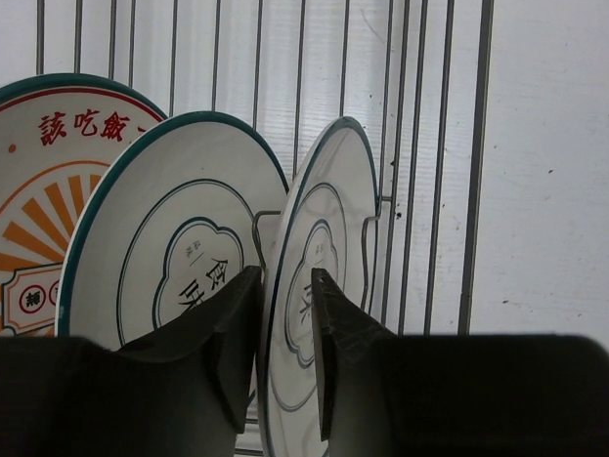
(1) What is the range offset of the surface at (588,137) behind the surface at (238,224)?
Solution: 5.6cm
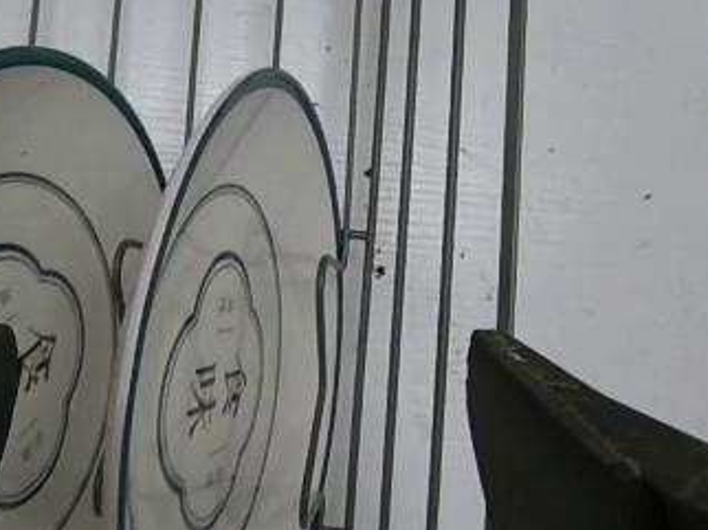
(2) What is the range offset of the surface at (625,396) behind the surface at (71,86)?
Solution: 12.9cm
